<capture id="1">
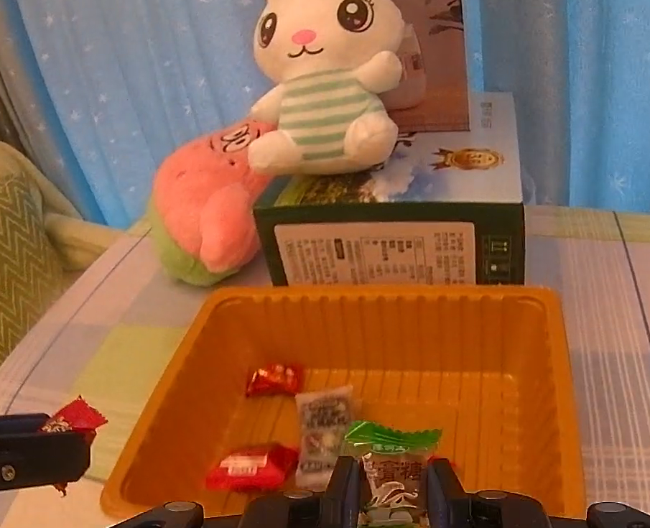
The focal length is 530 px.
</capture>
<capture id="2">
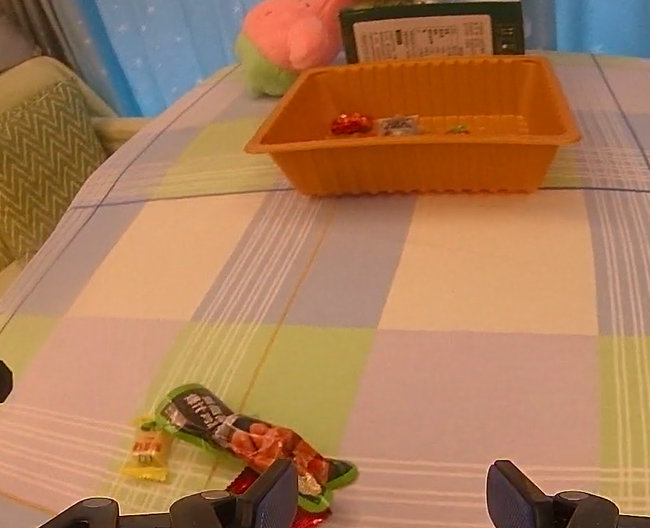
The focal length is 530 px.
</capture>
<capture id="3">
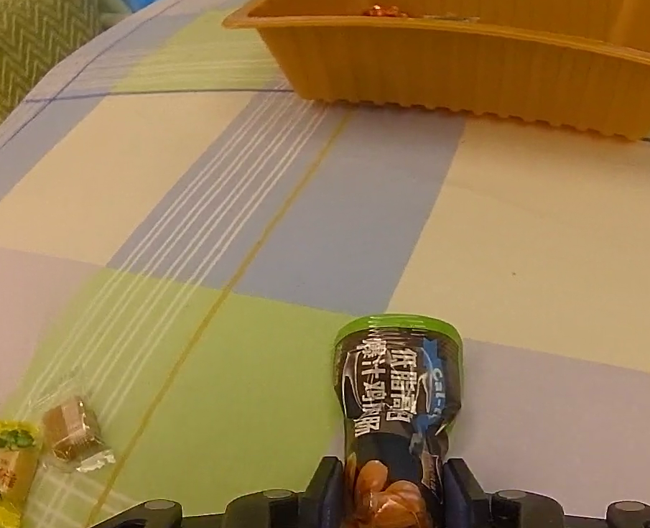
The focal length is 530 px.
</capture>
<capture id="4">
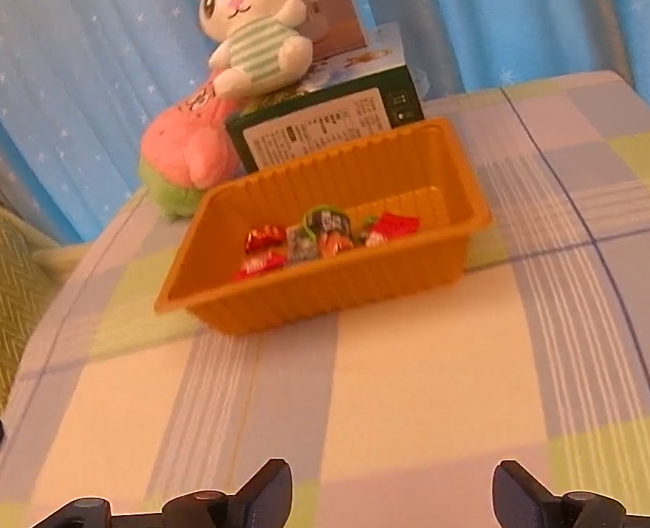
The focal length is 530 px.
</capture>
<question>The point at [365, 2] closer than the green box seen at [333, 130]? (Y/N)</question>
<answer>N.</answer>
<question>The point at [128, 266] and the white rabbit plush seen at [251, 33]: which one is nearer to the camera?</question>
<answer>The white rabbit plush seen at [251, 33].</answer>
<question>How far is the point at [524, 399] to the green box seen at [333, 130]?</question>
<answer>Approximately 35.6 cm.</answer>
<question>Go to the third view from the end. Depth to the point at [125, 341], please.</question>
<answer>Approximately 41.0 cm.</answer>
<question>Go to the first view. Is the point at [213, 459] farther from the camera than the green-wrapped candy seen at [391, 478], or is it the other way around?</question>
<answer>The point at [213, 459].</answer>
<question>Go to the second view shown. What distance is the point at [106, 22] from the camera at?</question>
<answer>Approximately 134.6 cm.</answer>
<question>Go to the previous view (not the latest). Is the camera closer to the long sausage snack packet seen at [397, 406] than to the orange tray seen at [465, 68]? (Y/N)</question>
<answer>Y.</answer>
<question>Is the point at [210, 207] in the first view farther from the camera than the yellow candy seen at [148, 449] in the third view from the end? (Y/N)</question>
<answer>Y.</answer>
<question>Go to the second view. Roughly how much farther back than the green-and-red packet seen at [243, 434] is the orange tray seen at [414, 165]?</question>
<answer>Approximately 15.9 cm.</answer>
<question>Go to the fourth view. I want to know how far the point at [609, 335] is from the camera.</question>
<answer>Approximately 33.1 cm.</answer>
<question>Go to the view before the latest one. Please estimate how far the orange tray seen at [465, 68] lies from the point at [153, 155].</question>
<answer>Approximately 19.8 cm.</answer>
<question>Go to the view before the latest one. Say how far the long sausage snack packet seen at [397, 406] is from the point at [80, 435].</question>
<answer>Approximately 12.4 cm.</answer>
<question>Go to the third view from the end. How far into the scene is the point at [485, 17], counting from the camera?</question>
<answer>Approximately 53.0 cm.</answer>
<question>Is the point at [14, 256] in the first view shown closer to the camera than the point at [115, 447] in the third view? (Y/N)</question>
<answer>N.</answer>
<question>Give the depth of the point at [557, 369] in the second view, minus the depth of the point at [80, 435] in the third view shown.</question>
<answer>11.8 cm.</answer>
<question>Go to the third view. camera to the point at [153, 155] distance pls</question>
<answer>Approximately 33.4 cm.</answer>
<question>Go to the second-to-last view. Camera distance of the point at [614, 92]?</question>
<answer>Approximately 24.6 cm.</answer>
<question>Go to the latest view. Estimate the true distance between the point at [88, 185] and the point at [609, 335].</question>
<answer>Approximately 136.7 cm.</answer>
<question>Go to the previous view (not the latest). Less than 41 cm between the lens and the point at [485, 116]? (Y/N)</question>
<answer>Y.</answer>
